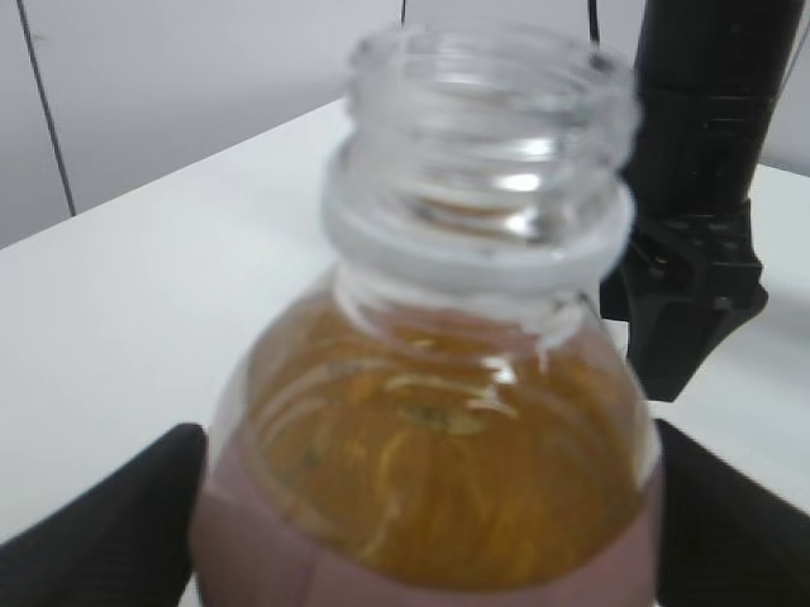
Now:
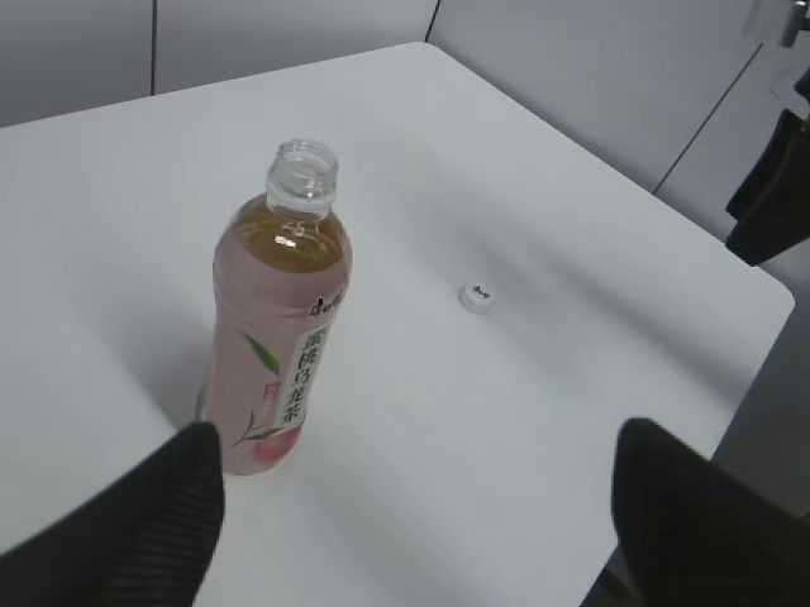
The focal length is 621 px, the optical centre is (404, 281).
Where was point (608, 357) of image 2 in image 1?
out of view
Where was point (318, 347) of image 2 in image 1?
out of view
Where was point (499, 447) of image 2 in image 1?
out of view
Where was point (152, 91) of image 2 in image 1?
[71, 213]
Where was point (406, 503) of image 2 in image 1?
out of view
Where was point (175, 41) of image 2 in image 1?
[86, 141]
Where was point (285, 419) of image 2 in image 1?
out of view
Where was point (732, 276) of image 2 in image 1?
out of view
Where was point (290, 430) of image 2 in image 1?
out of view
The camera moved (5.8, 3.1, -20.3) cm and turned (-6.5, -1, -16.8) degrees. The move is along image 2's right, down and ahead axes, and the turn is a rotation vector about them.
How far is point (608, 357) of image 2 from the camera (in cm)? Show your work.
Match in image 1: out of view, so can't triangulate
Estimated depth ≈ 54.5 cm
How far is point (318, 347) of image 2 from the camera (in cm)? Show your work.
Match in image 1: out of view, so can't triangulate
Estimated depth ≈ 31.7 cm
